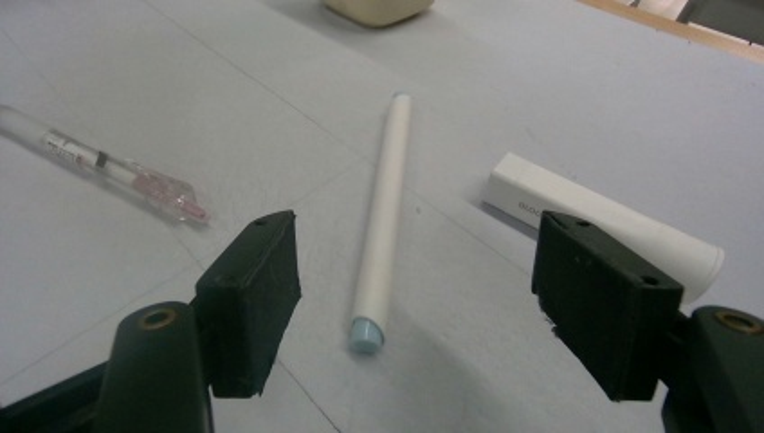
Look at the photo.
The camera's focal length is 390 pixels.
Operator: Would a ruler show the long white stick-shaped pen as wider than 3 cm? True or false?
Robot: False
